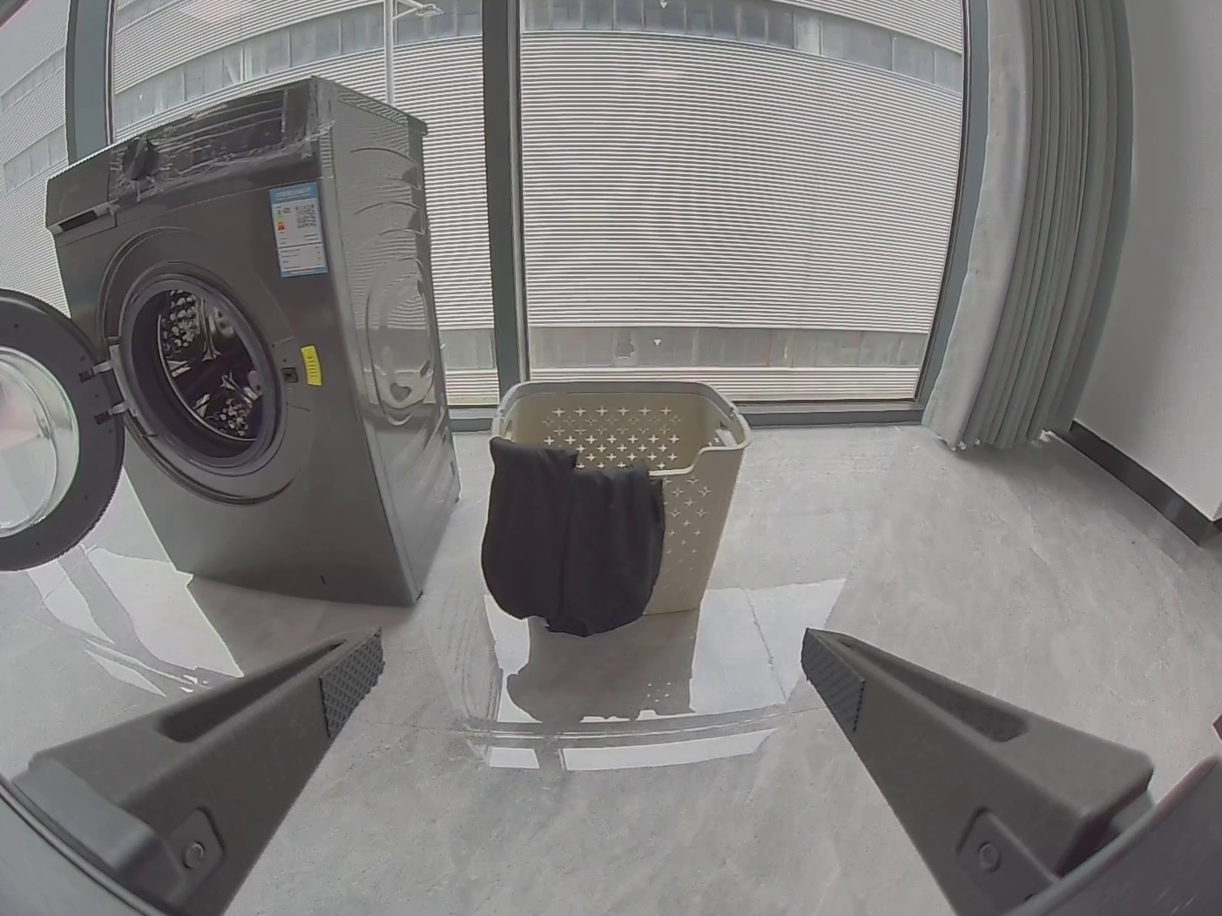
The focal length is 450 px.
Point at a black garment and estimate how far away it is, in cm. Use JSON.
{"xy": [570, 548], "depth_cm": 60.7}
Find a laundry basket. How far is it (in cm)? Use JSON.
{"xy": [692, 437], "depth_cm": 84.0}
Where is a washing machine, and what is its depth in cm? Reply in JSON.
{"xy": [210, 381], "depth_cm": 69.2}
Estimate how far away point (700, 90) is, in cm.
105.2
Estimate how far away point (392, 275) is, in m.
0.665
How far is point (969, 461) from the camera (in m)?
1.160
